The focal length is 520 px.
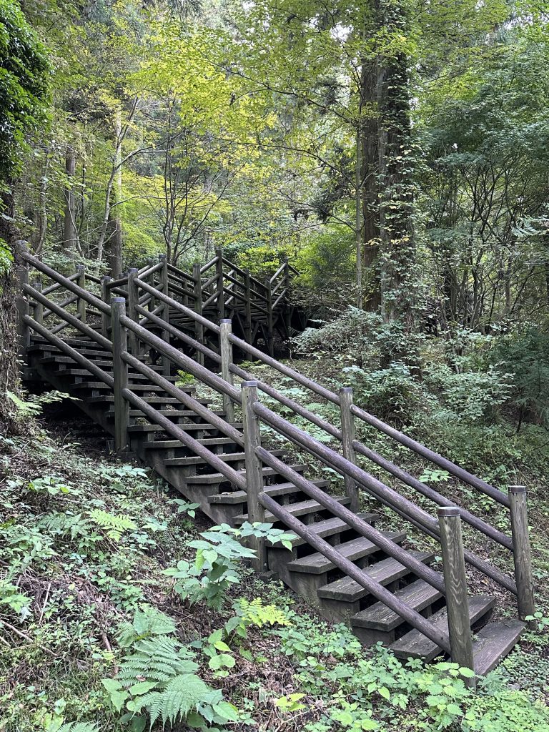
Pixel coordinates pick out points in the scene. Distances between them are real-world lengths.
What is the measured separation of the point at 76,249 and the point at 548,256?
11485 mm

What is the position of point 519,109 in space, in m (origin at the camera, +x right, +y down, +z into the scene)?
(4.04, -4.23, 8.62)

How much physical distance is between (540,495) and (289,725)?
5.66 metres

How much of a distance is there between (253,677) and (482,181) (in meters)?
9.27

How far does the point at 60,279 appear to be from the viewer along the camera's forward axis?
640 centimetres

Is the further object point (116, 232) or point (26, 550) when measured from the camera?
point (116, 232)

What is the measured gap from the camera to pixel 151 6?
1499 cm

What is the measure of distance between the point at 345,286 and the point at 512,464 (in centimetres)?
531

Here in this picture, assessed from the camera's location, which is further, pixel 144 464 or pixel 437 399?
pixel 437 399

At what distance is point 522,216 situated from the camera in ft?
30.7

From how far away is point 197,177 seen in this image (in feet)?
43.7

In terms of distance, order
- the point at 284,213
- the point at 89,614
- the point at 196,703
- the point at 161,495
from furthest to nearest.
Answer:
the point at 284,213 → the point at 161,495 → the point at 89,614 → the point at 196,703

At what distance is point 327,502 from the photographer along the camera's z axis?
153 inches

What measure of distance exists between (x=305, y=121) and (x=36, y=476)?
8844 mm

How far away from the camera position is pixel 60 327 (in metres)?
7.55

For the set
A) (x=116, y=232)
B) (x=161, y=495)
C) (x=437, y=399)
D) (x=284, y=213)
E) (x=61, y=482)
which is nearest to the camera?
(x=61, y=482)

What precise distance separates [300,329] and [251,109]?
6968 mm

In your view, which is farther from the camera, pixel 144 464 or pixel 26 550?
pixel 144 464

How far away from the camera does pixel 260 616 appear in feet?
10.6

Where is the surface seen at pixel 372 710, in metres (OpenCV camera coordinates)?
(0.55, 1.93, 2.93)

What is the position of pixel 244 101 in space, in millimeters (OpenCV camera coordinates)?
(-657, -5724, 11289)

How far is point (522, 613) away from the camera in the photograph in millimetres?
4258

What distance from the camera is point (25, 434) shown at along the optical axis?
4.33 metres
